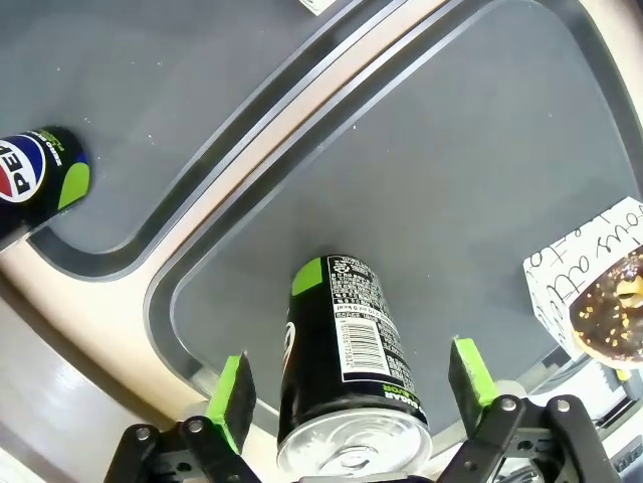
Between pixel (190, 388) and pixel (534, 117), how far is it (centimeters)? 29.1
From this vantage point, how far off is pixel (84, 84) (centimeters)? 14.9
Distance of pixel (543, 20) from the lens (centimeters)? 14.7
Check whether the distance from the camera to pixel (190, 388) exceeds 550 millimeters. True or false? False
